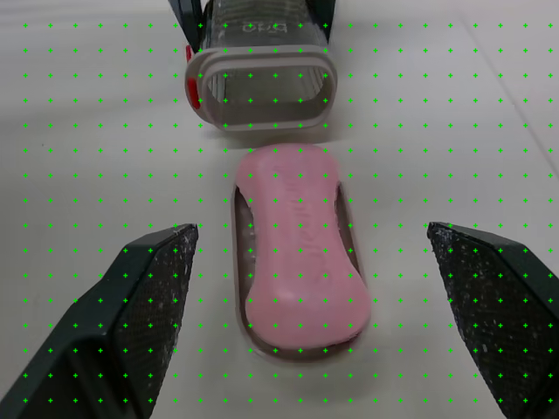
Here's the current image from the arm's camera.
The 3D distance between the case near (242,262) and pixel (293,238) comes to 2.7 cm.
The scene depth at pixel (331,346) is 11.7 cm.
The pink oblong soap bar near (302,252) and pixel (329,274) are 1.2 cm apart.
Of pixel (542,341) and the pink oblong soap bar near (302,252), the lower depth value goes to pixel (542,341).
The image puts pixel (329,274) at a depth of 11.7 cm.
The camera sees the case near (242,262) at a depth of 13.8 cm.
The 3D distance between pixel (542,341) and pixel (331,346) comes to 6.8 cm.
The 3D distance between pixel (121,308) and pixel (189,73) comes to 11.8 cm.
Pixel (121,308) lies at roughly 5.8 cm from the camera.
